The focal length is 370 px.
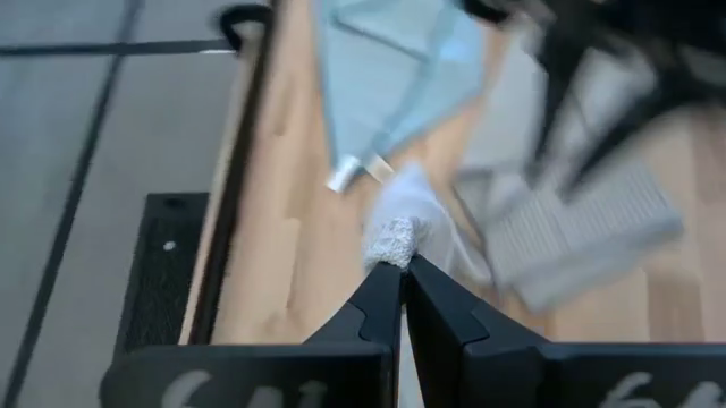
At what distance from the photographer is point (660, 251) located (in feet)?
1.258

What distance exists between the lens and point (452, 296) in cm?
7.7

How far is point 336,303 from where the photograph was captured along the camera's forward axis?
1.450 ft

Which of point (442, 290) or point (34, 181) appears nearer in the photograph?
point (442, 290)

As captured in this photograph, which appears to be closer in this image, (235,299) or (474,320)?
(474,320)

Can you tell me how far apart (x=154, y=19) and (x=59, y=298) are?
139.9 cm

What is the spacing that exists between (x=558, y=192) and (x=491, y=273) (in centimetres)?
12.2

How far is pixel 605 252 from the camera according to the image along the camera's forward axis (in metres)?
0.395

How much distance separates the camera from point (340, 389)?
0.119 ft

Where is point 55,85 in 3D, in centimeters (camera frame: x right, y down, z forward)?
(-160.8, -63.2, 187.6)

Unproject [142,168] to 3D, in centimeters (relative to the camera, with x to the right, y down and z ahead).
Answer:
(-99.6, -17.6, 162.1)

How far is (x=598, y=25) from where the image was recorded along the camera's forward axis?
0.164 m

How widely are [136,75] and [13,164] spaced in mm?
758

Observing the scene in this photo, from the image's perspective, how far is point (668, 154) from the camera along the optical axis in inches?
15.97

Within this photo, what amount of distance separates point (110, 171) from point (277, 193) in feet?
5.124

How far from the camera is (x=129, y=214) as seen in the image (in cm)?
157.0

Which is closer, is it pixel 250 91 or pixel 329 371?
pixel 329 371
